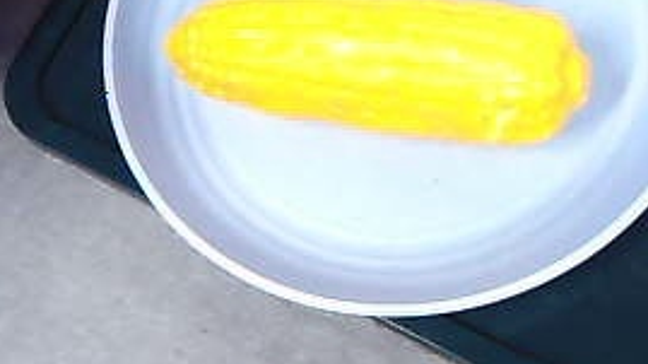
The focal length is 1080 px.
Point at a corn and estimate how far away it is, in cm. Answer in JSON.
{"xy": [401, 63], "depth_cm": 32.8}
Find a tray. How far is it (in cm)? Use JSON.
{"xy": [637, 341], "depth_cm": 33.0}
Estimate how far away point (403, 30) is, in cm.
32.9
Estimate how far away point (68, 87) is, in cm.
40.3
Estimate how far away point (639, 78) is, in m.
0.35
